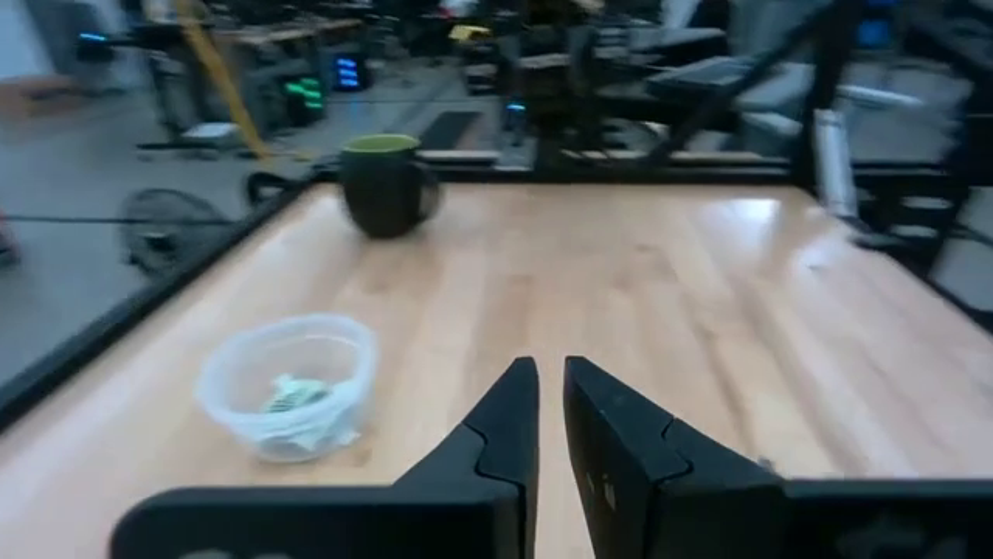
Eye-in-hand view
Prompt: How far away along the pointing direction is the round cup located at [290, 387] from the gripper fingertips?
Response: Something like 21.4 cm.

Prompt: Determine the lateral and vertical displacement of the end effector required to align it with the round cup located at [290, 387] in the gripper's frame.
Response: It's 16.1 cm left and 13.5 cm down.

